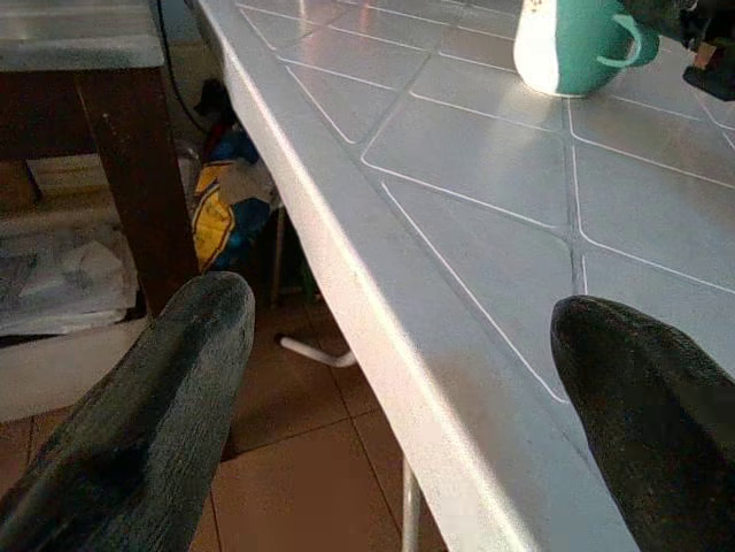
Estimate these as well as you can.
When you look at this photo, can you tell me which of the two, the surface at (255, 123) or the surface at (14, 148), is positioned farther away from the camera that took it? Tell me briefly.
The surface at (14, 148) is further.
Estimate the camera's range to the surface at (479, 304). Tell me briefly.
0.159 m or so.
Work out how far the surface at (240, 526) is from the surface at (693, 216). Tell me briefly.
I'd say 0.795 m.
